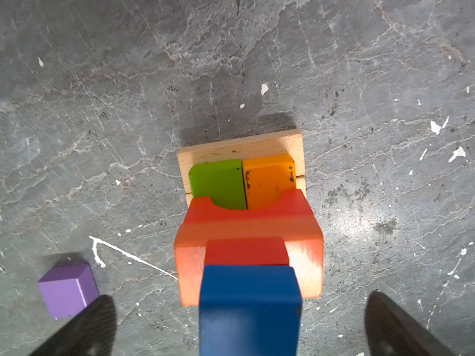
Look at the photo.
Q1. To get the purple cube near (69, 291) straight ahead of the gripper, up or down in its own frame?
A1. down

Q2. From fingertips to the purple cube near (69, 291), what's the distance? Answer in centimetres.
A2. 15.1 centimeters

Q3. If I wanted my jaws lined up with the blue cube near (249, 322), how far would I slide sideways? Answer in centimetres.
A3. right: 0.3 centimeters

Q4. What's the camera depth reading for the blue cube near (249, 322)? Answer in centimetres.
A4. 7.6 centimeters

